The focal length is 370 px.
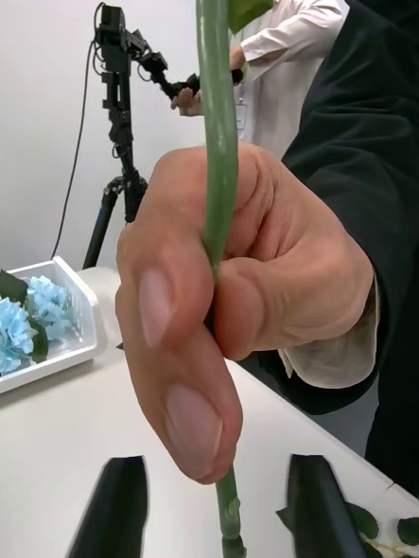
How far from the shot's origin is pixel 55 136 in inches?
72.30

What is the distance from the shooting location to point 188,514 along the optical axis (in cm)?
42.2

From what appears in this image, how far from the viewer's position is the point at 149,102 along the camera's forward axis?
214.8cm

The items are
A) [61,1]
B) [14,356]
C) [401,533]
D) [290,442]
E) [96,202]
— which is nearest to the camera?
[401,533]

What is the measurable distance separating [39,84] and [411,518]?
200.7 centimetres

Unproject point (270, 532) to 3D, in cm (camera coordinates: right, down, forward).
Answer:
(6.6, 27.9, 40.0)

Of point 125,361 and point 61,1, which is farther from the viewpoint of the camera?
point 61,1

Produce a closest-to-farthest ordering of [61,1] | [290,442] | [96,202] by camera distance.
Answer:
[290,442]
[61,1]
[96,202]

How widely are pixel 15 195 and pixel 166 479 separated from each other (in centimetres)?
178.2

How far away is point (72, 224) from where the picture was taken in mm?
2087

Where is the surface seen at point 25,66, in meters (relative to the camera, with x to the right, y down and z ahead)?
(-0.816, -0.941, 1.638)

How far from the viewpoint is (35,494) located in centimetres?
45.0

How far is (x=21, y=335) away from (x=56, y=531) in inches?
12.96

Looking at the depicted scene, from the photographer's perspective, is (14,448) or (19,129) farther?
(19,129)

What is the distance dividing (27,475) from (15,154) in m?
1.695

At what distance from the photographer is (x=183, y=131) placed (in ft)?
7.810

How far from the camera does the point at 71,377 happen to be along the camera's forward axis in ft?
2.124

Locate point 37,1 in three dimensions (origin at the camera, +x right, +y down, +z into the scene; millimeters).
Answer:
(-724, -1169, 1560)

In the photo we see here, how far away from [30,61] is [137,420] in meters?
1.743

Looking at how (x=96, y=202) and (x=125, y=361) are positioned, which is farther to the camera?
(x=96, y=202)

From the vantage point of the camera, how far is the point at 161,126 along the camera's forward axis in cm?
227.2

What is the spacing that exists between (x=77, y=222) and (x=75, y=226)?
24mm

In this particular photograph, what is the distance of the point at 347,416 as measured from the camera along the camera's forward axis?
57.94 inches
